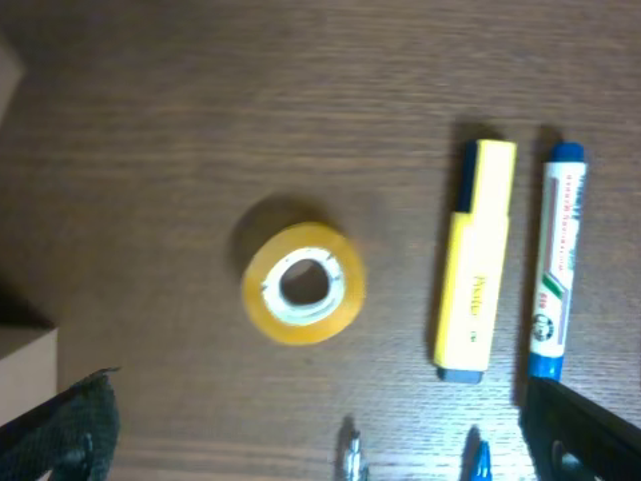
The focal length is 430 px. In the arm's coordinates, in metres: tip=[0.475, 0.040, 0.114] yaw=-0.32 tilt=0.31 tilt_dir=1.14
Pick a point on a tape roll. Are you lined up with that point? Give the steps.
Tape roll: at (298, 325)
Where the gripper would land: (316, 278)
Offset right in the picture ≈ -0.009 m
Offset up in the picture ≈ -0.019 m
Picture right, in the arm's axes = (cos(yaw), sin(yaw)) = (cos(-0.32), sin(-0.32)) = (0.949, -0.315)
Picture up, in the arm's axes = (-sin(yaw), cos(yaw)) = (0.315, 0.949)
Move = offset right × picture right + offset up × picture up = -0.009 × (0.949, -0.315) + (-0.019) × (0.315, 0.949) = (-0.015, -0.015) m
New position = tip + move = (0.475, 0.040) + (-0.015, -0.015) = (0.460, 0.025) m
Length of the move = √((-0.015)² + (-0.015)²) = 0.021 m
Lined up (within 0.02 m)? 0.021 ≥ 0.02, so no
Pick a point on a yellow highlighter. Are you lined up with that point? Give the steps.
Yellow highlighter: at (480, 218)
Where the gripper would land: (316, 278)
Offset right in the picture ≈ 0.075 m
Offset up in the picture ≈ 0.031 m
Picture right, in the arm's axes = (cos(yaw), sin(yaw)) = (cos(-0.32), sin(-0.32)) = (0.949, -0.315)
Picture up, in the arm's axes = (-sin(yaw), cos(yaw)) = (0.315, 0.949)
Move = offset right × picture right + offset up × picture up = 0.075 × (0.949, -0.315) + 0.031 × (0.315, 0.949) = (0.081, 0.006) m
New position = tip + move = (0.475, 0.040) + (0.081, 0.006) = (0.556, 0.046) m
Length of the move = √(0.081² + 0.006²) = 0.081 m
Lined up (within 0.02 m)? 0.081 ≥ 0.02, so no
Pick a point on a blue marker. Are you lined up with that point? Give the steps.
Blue marker: at (565, 169)
Where the gripper would land: (316, 278)
Offset right in the picture ≈ 0.114 m
Offset up in the picture ≈ 0.055 m
Picture right, in the arm's axes = (cos(yaw), sin(yaw)) = (cos(-0.32), sin(-0.32)) = (0.949, -0.315)
Picture up, in the arm's axes = (-sin(yaw), cos(yaw)) = (0.315, 0.949)
Move = offset right × picture right + offset up × picture up = 0.114 × (0.949, -0.315) + 0.055 × (0.315, 0.949) = (0.126, 0.016) m
New position = tip + move = (0.475, 0.040) + (0.126, 0.016) = (0.601, 0.056) m
Length of the move = √(0.126² + 0.016²) = 0.127 m
Lined up (within 0.02 m)? 0.127 ≥ 0.02, so no
